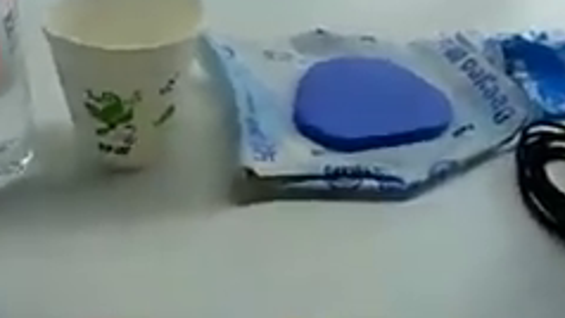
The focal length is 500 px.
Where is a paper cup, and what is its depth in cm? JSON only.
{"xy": [127, 32], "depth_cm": 24.8}
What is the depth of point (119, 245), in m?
0.221
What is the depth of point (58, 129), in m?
0.272
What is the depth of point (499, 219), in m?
0.249
